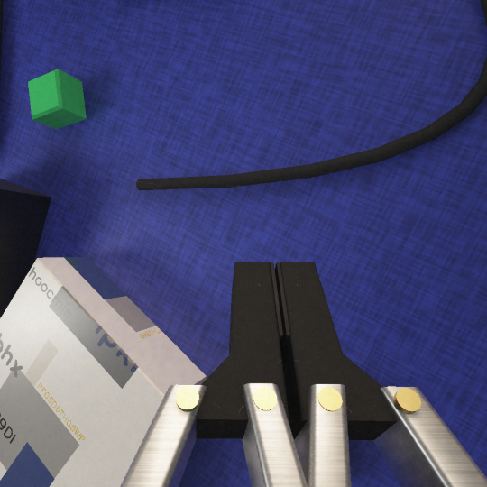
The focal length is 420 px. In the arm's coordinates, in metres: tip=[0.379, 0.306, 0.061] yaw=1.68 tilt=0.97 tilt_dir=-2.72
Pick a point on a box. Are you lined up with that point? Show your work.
Box: at (67, 381)
Where the gripper would land, going straight down: (319, 266)
Gap right in the image ≈ -0.111 m
Gap up in the image ≈ -0.055 m
Image right, in the arm's axes = (cos(yaw), sin(yaw)) = (cos(1.68), sin(1.68)) = (-0.109, 0.994)
Image up, in the arm's axes = (-sin(yaw), cos(yaw)) = (-0.994, -0.109)
Move = gap right × image right + gap up × image up = -0.111 × (-0.109, 0.994) + (-0.055) × (-0.994, -0.109) = (0.067, -0.104) m
New position = tip + move = (0.379, 0.306) + (0.067, -0.104) = (0.446, 0.202) m
Distance to move = √(0.067² + (-0.104)²) = 0.124 m
Lined up (within 0.02 m)? 0.124 ≥ 0.02, so no
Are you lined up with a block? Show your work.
Block: at (57, 99)
Where the gripper would land, going straight down: (319, 266)
Gap right in the image ≈ -0.136 m
Gap up in the image ≈ 0.089 m
Image right, in the arm's axes = (cos(yaw), sin(yaw)) = (cos(1.68), sin(1.68)) = (-0.109, 0.994)
Image up, in the arm's axes = (-sin(yaw), cos(yaw)) = (-0.994, -0.109)
Move = gap right × image right + gap up × image up = -0.136 × (-0.109, 0.994) + 0.089 × (-0.994, -0.109) = (-0.074, -0.145) m
New position = tip + move = (0.379, 0.306) + (-0.074, -0.145) = (0.305, 0.161) m
Distance to move = √((-0.074)² + (-0.145)²) = 0.163 m
Lined up (within 0.02 m)? 0.163 ≥ 0.02, so no
